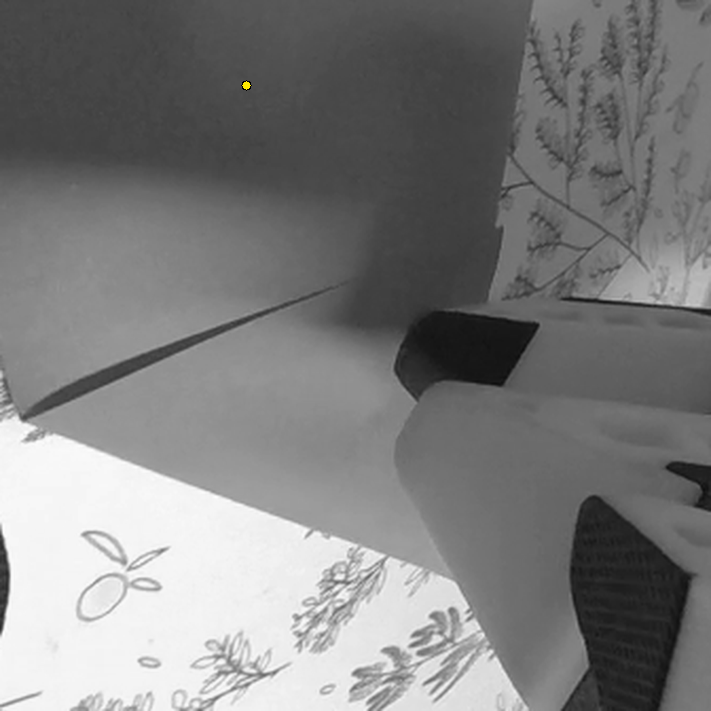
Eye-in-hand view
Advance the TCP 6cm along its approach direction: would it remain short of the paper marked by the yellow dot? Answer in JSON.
{"estimate": false}
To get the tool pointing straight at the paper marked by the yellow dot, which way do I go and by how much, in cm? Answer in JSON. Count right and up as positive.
{"right_cm": -0.5, "up_cm": 4.2}
